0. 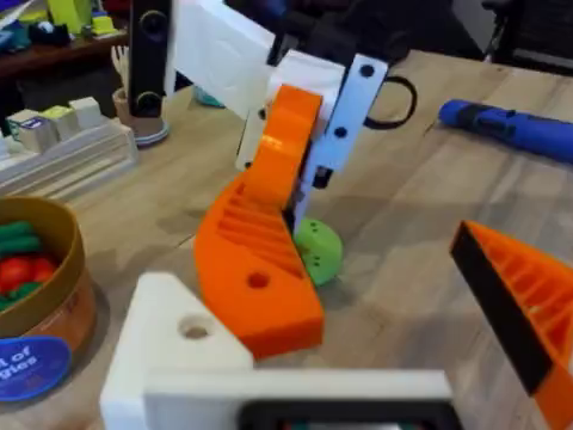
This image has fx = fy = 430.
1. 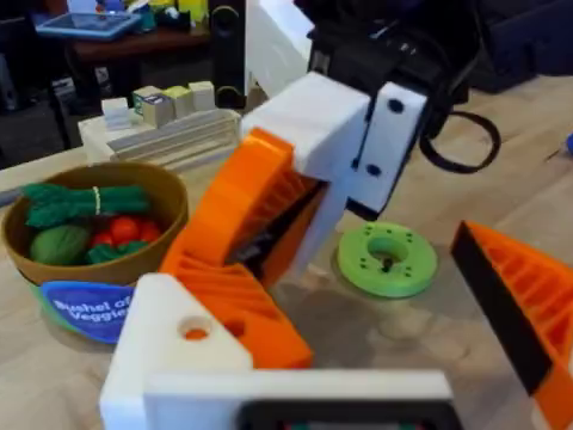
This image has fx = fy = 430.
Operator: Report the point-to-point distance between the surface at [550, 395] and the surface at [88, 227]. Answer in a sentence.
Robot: The real-world distance between the surface at [550, 395] and the surface at [88, 227] is approximately 33.1 cm.
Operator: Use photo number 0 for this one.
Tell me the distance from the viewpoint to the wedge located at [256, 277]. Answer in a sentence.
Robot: The distance from the camera to the wedge located at [256, 277] is 13.9 cm.
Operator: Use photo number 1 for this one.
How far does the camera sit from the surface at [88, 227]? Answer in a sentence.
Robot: The surface at [88, 227] appears at a camera distance of 35.0 cm.
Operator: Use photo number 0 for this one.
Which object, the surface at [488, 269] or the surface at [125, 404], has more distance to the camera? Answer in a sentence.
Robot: Comparing the surface at [125, 404] and the surface at [488, 269], the more distant object is the surface at [488, 269].
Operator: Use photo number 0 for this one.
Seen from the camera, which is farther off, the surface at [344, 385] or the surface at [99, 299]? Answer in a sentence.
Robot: Checking the surface at [344, 385] against the surface at [99, 299], the farther from the camera turns out to be the surface at [99, 299].
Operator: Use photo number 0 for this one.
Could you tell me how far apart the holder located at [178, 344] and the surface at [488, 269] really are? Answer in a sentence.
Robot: The segment joining the holder located at [178, 344] and the surface at [488, 269] has a length of 10.5 cm.
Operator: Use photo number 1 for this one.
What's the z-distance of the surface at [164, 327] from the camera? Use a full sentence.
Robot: The distance from the camera to the surface at [164, 327] comes out to 10.7 cm.
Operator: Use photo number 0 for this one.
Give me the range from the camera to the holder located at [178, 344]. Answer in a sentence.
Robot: Relative to the camera, the holder located at [178, 344] sits at a depth of 10.2 cm.
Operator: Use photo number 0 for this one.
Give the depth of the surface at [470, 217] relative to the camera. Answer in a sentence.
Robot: The surface at [470, 217] has a depth from the camera of 48.3 cm.
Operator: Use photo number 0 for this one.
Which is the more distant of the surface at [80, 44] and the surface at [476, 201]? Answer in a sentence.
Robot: Ranking the surface at [80, 44] and the surface at [476, 201] by depth, the farther comes out as the surface at [80, 44].
